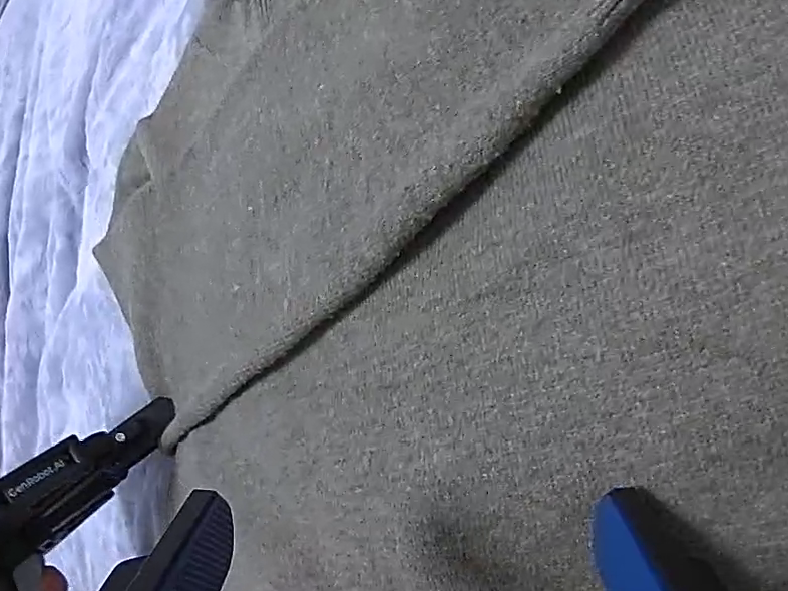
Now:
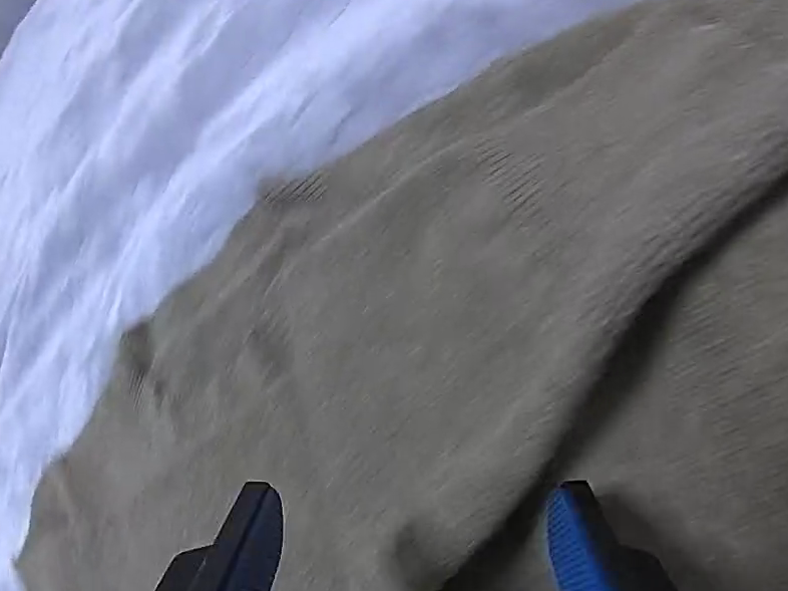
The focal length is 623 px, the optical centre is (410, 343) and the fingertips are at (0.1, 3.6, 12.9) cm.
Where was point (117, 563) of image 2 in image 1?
[193, 191]
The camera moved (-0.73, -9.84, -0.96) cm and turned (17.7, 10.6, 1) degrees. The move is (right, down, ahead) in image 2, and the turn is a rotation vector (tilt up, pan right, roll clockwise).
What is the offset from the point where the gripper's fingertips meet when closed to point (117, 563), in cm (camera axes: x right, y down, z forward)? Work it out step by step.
Same point in image 1: (193, 191)
Lens distortion: too large to triangulate
Estimated depth ≈ 27.0 cm
Right of the camera ≈ -14.5 cm
Down from the camera ≈ 10.9 cm
Offset = (right, down, depth) - fingertips = (-14.5, 10.9, 27.0) - (0.1, 3.6, 12.9) = (-14.6, 7.3, 14.1) cm
If I closed now, would that point be between the fingertips? no
